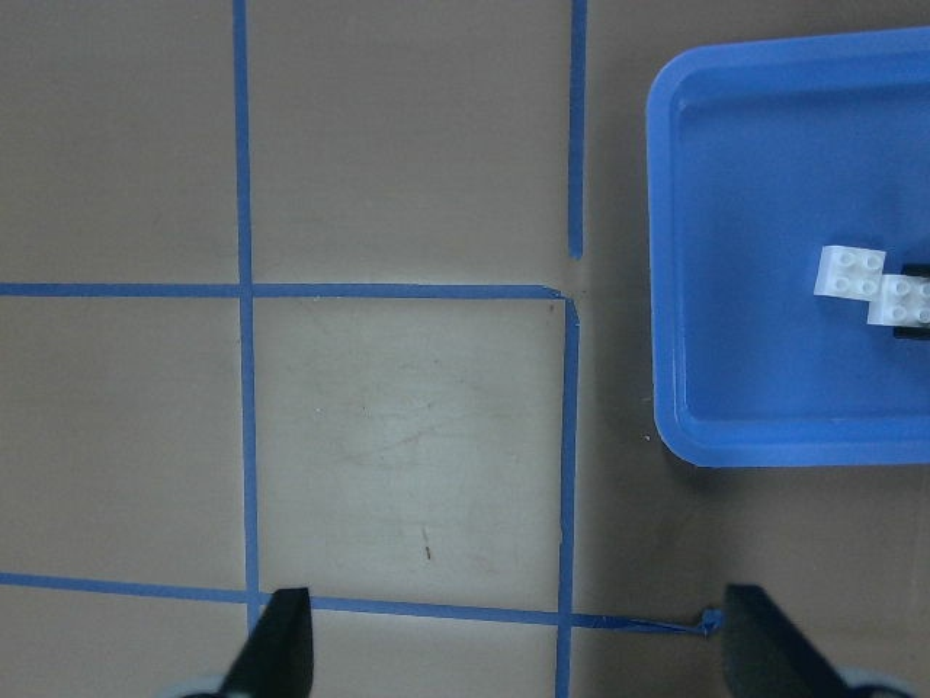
<question>Tell the distance of the fingers tips to the white block located at (850, 269). In centimetres, please. Roughly is fine. Return JSON.</question>
<answer>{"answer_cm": 37}</answer>
<question>Would the jaws have to travel up or down in the wrist-cam image to be aimed directly at the blue tray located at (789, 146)? Return JSON.</question>
<answer>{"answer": "up"}</answer>
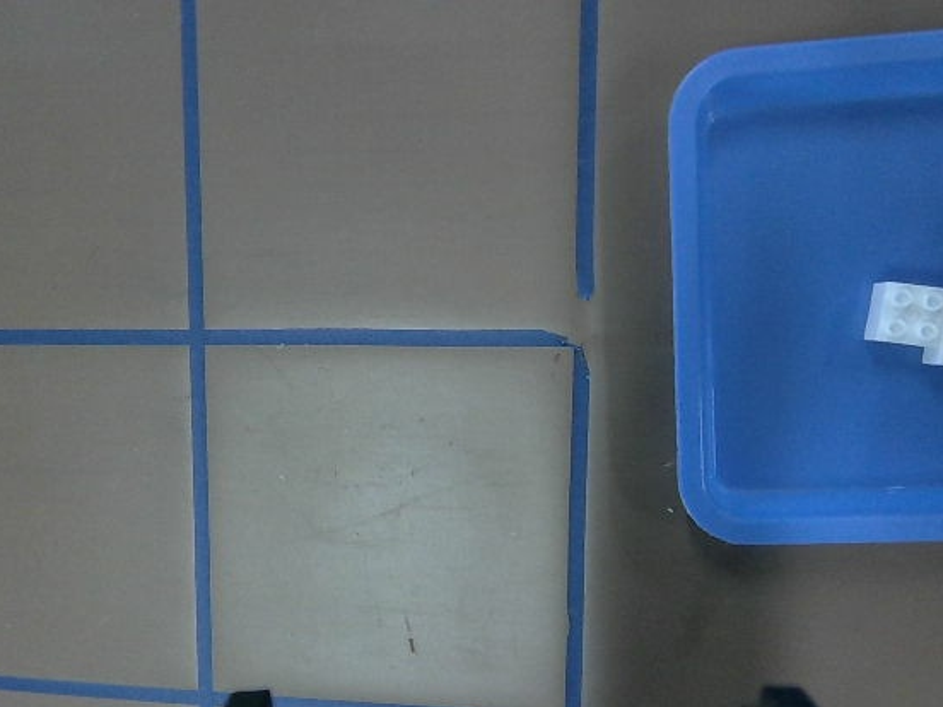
<question>Tell the distance of the fingers tips to the blue tray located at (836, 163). In centimetres, please. Roughly is fine. Return JSON.</question>
<answer>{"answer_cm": 40}</answer>
